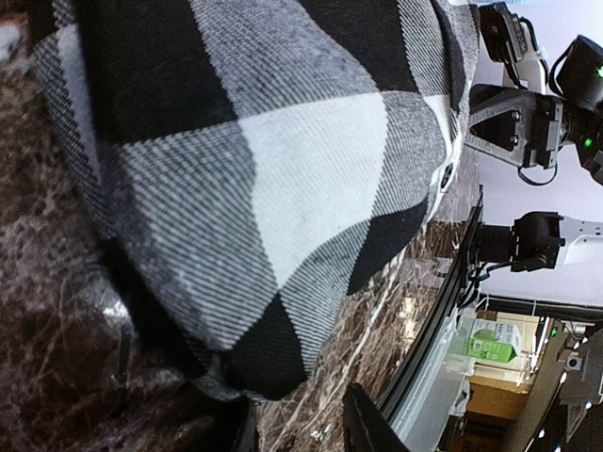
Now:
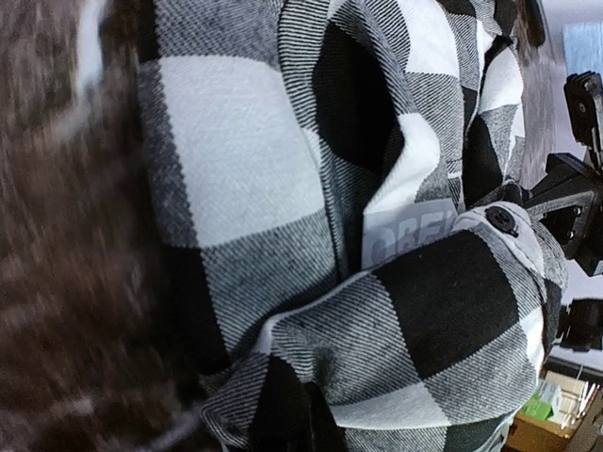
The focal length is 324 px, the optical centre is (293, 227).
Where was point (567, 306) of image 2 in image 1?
[510, 228]
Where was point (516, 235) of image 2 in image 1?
moved
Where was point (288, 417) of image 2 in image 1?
on the gripper
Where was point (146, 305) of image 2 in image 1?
moved
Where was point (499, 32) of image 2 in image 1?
out of view
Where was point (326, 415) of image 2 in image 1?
on the gripper
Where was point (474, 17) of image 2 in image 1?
out of view
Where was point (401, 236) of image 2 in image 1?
out of view
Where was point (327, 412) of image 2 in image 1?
on the gripper
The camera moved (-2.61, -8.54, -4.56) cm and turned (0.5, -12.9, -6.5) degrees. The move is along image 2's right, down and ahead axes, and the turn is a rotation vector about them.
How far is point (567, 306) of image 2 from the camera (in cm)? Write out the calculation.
Same point in image 1: (510, 228)
Lens distortion: too large to triangulate
Depth by eye ≈ 40.7 cm
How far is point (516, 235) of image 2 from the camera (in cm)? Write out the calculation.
Same point in image 1: it moved, so can't triangulate
Depth by eye ≈ 10.1 cm
